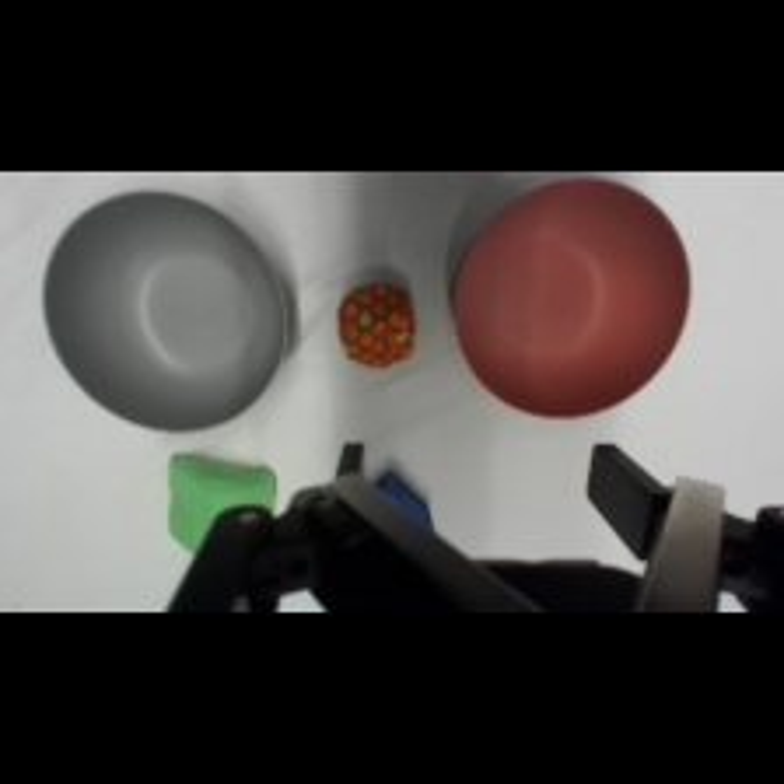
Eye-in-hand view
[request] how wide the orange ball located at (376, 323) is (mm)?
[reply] Somewhere near 59 millimetres.
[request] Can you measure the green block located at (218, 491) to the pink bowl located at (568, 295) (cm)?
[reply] Somewhere around 34.5 centimetres.
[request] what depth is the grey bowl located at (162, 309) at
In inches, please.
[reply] It's roughly 14.3 inches from the lens.
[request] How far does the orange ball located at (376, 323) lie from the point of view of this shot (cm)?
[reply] That's 31.8 centimetres.
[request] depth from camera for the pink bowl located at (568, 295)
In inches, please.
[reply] Maybe 14.4 inches.
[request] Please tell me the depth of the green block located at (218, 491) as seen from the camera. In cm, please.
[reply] It's 36.3 centimetres away.
